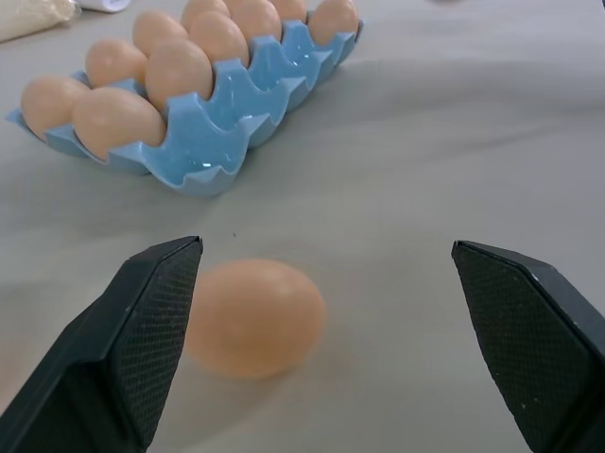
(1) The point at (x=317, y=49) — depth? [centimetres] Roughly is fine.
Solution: The point at (x=317, y=49) sits about 27 centimetres away.
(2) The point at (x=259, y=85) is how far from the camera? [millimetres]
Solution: Depth: 241 millimetres.
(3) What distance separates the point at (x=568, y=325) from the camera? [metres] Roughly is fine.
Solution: It's roughly 0.06 metres from the lens.
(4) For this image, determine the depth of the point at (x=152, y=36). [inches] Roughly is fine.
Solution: The depth is 10 inches.
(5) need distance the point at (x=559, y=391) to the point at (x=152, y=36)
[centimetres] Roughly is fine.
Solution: Roughly 28 centimetres in a straight line.
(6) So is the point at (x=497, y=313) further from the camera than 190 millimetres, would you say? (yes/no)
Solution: No
